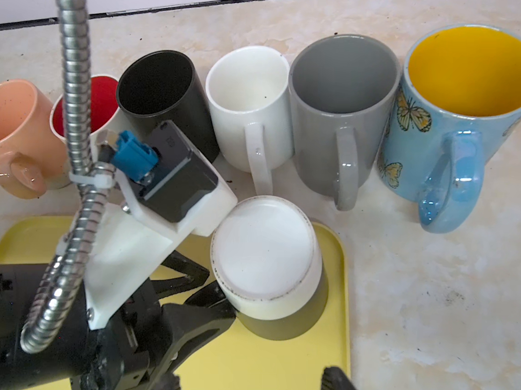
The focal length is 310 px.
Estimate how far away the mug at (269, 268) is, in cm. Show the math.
True size ≈ 6.4 cm
Opposite edges: (223, 292), (318, 244)
Size in the image = √((318 - 223)² + (292 - 244)²) = 106 px
Depth = focal length × true size / size in the image = 310 × 6.4 / 106 = 18.7 cm
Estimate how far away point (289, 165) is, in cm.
34.1
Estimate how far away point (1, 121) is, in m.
0.36
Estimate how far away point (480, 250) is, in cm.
26.6
